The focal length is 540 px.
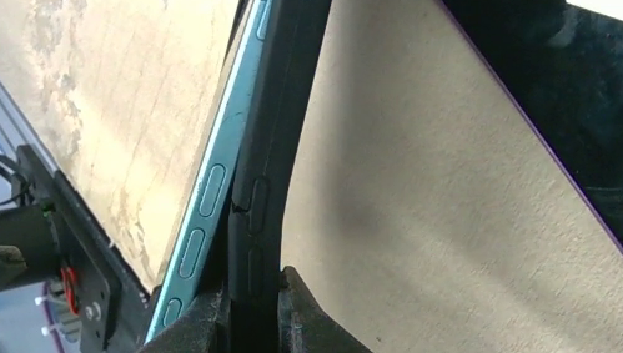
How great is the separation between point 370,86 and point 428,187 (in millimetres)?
39

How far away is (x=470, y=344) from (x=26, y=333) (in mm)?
555

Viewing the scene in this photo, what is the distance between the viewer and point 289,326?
0.098 meters

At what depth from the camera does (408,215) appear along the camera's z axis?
0.179 m

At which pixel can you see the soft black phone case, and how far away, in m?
[299,64], 0.110 m

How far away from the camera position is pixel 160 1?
10.73 inches

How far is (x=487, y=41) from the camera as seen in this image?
14.5 cm

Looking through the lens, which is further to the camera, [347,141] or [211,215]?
[347,141]

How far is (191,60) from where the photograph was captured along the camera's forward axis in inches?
10.21

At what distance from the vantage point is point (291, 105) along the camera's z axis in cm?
11.1

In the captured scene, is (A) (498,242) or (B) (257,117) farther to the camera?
(A) (498,242)

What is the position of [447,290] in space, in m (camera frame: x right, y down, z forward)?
(0.042, 0.036, 0.172)

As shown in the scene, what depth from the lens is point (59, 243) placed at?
39.9 centimetres

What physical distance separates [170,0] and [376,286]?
17.1cm

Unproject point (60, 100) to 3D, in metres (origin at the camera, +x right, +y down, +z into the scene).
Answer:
(-0.190, -0.058, 0.399)

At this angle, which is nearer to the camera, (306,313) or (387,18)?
(306,313)

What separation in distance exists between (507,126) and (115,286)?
0.291m

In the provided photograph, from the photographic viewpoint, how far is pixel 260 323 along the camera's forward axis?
115 mm
